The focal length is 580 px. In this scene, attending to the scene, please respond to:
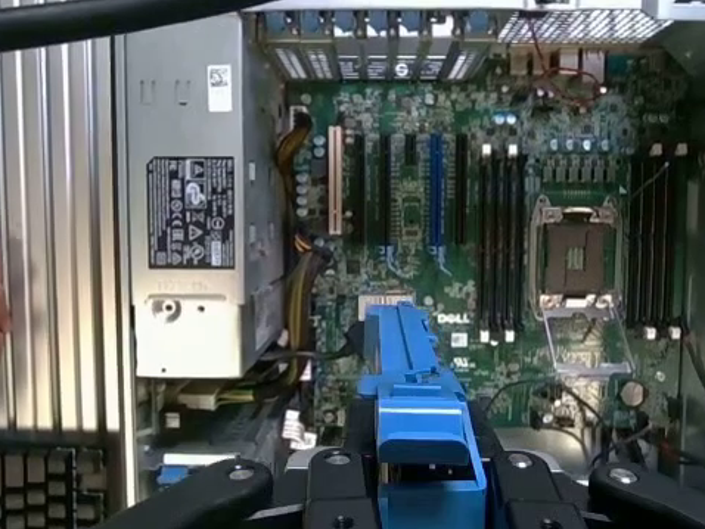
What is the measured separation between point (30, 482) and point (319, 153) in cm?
36.9

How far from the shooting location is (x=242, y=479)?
100 mm

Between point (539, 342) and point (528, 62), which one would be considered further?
point (539, 342)

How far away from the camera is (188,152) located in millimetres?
332

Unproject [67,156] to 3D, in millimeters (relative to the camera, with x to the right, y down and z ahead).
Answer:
(-247, -93, 506)

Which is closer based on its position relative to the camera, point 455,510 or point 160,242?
point 455,510

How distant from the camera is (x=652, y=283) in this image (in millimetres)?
473

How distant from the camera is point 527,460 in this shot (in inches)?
4.36

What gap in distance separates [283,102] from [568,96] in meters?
0.23

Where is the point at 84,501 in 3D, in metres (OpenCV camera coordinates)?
(-0.227, 0.201, 0.497)

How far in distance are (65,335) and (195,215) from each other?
0.870 ft

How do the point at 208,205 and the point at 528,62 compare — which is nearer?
the point at 208,205

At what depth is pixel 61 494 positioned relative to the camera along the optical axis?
492 millimetres

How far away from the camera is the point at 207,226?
335mm

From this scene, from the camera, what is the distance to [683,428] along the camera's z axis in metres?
0.48

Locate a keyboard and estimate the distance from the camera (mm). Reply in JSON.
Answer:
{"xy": [24, 503], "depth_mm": 501}

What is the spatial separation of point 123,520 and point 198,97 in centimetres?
28.0

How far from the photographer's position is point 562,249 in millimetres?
474
